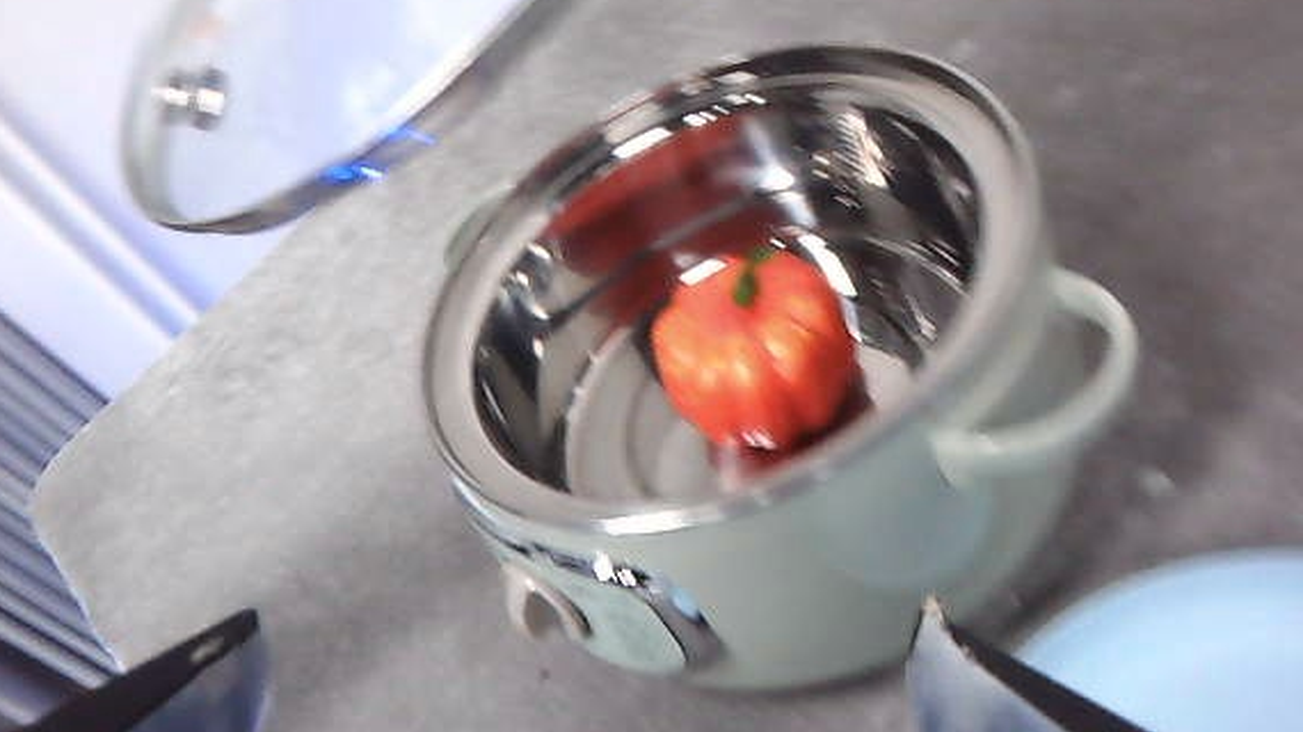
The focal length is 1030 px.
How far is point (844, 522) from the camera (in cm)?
31.4
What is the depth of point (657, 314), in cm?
48.2
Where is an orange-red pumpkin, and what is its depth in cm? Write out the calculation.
Location: (753, 353)
Edges: (670, 398), (840, 313)
Size in pixels = √((840 − 670)² + (398 − 313)²) = 190 px
Actual size ≈ 7.2 cm
Distance = focal length × actual size ÷ size in pixels = 1030 × 7.2 ÷ 190 = 39.0 cm
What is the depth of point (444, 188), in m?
0.750
